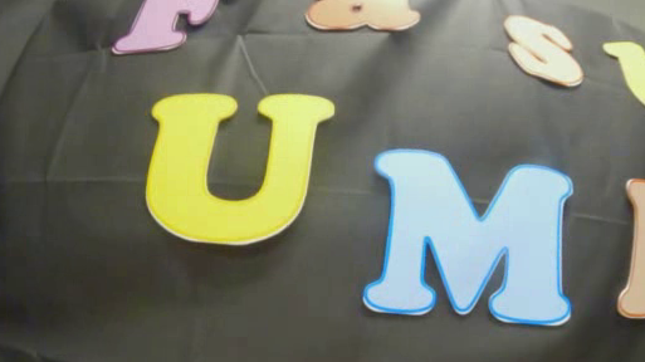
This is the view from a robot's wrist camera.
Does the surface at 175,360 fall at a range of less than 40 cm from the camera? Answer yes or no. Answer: No
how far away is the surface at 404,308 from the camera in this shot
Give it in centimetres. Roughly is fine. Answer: 64 cm
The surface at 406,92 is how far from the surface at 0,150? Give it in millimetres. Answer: 1001 mm
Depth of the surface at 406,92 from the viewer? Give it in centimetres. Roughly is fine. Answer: 82 cm
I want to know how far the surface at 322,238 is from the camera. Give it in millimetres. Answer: 703 mm
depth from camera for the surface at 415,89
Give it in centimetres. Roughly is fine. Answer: 82 cm
